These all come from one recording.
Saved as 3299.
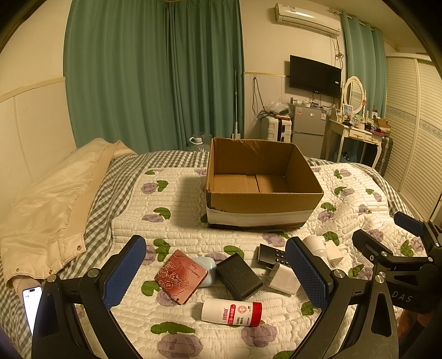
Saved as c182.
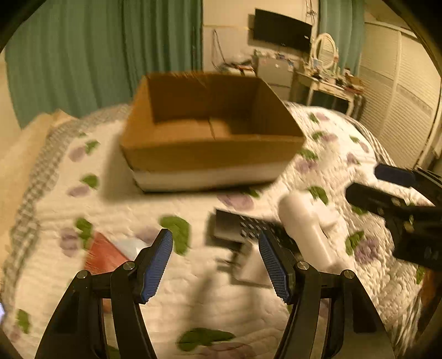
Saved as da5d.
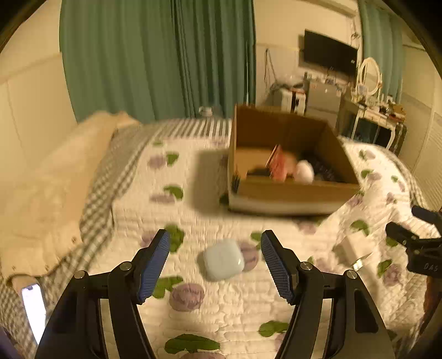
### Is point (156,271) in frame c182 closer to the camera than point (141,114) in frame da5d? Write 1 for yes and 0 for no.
1

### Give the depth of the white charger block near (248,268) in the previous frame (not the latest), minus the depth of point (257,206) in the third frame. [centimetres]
-10.6 centimeters

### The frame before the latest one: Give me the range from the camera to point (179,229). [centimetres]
approximately 18.0 centimeters

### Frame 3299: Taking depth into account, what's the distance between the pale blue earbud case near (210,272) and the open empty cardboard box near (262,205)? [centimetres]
approximately 13.9 centimeters

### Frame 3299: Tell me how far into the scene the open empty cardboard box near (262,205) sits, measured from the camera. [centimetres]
approximately 27.9 centimeters

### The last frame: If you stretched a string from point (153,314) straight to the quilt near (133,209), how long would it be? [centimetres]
approximately 16.5 centimeters

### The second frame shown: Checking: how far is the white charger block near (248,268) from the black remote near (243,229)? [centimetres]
approximately 4.5 centimeters

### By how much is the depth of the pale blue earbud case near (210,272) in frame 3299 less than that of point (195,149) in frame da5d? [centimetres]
15.8 centimeters

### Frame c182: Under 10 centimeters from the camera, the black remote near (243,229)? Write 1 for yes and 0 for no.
0

